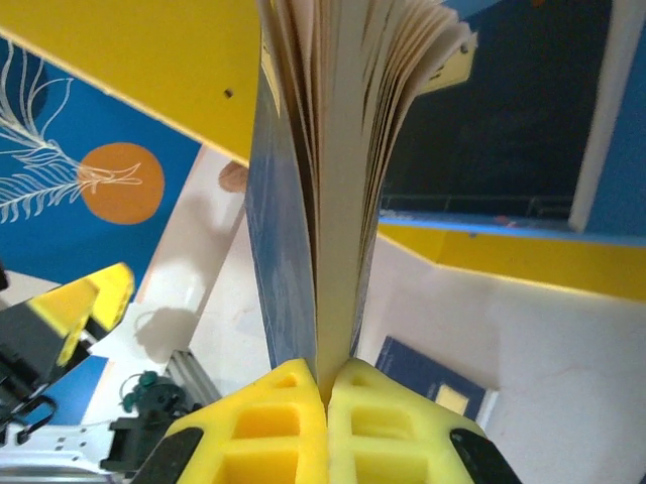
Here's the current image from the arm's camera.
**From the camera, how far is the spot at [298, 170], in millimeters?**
Estimated at 73 mm.

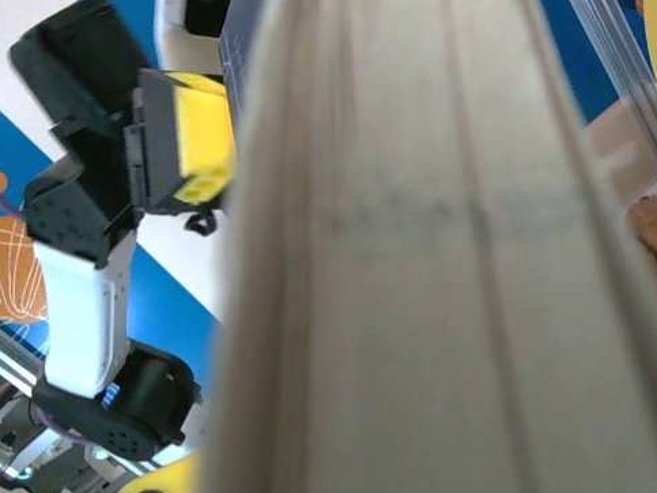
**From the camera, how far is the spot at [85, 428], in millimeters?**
Estimated at 504 mm.

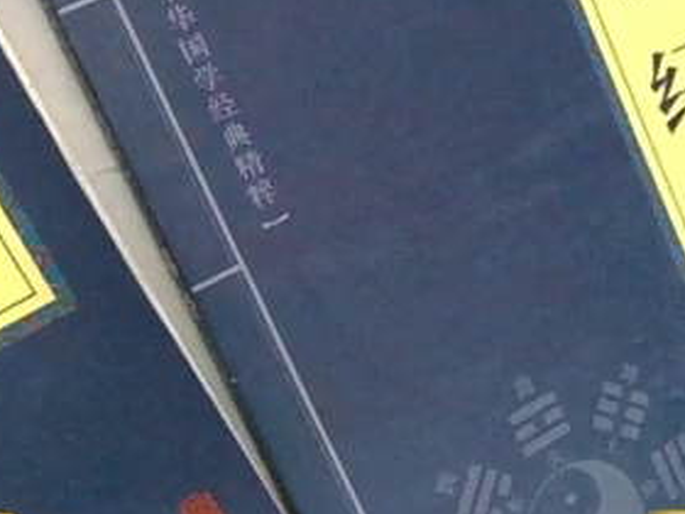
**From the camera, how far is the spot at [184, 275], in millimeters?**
Estimated at 157 mm.

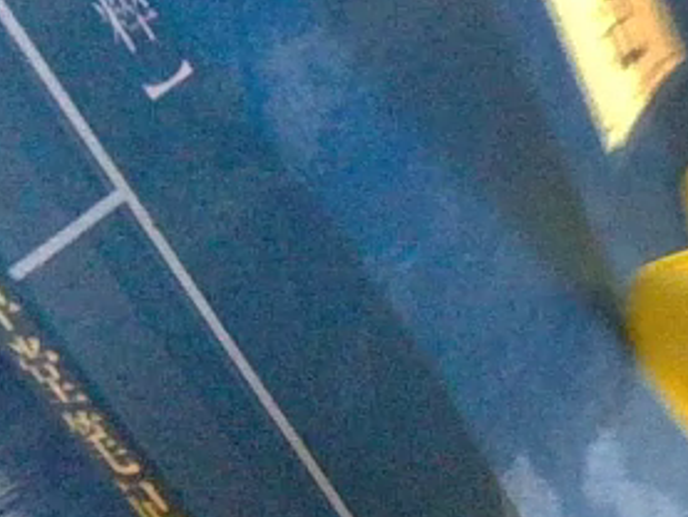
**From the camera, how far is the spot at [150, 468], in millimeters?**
Estimated at 69 mm.

